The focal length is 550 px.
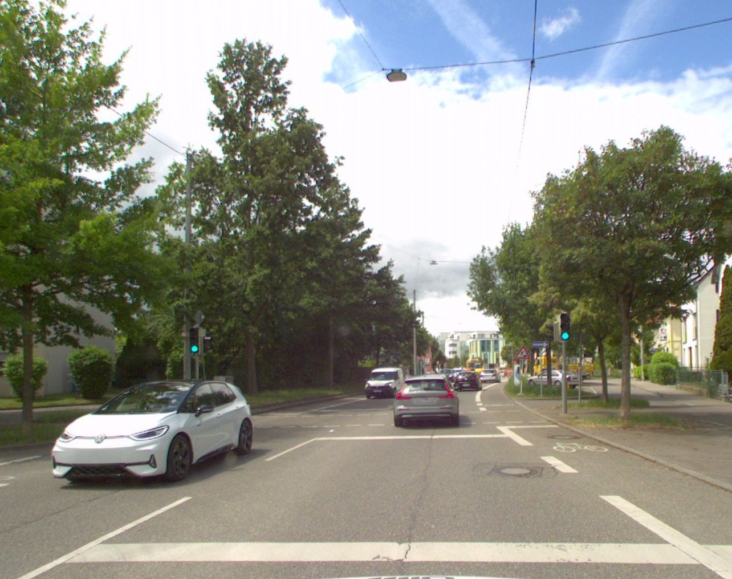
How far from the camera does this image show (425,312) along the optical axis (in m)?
50.5

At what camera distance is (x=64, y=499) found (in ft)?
23.8

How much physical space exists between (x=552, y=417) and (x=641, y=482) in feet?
30.8

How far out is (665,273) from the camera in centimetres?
1422

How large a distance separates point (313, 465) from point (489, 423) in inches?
301

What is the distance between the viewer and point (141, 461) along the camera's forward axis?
8.63m

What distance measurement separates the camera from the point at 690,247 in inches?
465

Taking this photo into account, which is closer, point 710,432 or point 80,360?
point 710,432

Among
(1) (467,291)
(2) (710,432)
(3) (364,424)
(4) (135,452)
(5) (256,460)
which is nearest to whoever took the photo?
(4) (135,452)

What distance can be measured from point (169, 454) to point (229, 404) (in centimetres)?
212

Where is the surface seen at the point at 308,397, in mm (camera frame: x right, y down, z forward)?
(-2965, 5785, 29326)

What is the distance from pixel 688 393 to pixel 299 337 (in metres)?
25.5

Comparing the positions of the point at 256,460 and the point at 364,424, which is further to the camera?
the point at 364,424

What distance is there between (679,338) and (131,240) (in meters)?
60.1

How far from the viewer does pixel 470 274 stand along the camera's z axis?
30.3 metres

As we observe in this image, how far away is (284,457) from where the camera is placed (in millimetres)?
10214

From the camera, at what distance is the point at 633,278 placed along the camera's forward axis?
43.9ft

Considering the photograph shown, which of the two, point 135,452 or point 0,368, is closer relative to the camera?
point 135,452

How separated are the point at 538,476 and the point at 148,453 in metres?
5.87

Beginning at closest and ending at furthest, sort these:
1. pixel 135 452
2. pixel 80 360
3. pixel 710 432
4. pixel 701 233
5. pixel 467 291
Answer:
pixel 135 452, pixel 710 432, pixel 701 233, pixel 80 360, pixel 467 291

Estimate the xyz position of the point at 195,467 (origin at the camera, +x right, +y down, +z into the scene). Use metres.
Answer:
(-2.76, 2.87, 8.89)

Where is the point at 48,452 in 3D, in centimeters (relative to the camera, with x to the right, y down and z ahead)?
(-701, 360, 1239)

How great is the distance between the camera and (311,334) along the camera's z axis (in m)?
42.2
